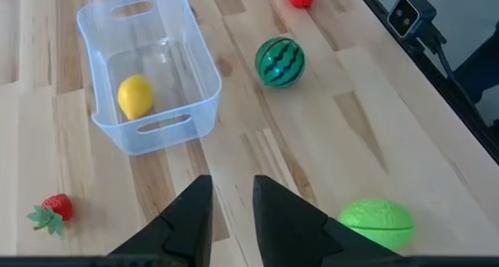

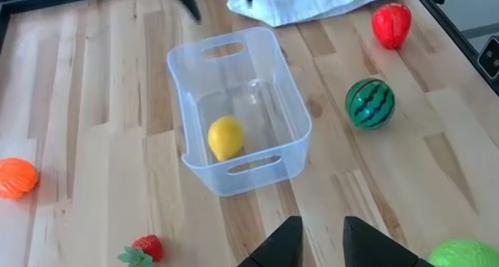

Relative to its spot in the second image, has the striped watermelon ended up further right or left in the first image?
left

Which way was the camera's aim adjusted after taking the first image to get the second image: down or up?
up

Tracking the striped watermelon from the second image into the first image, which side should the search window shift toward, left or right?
left

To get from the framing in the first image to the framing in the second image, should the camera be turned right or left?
left

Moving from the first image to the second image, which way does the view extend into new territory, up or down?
up

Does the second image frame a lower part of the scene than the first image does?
no

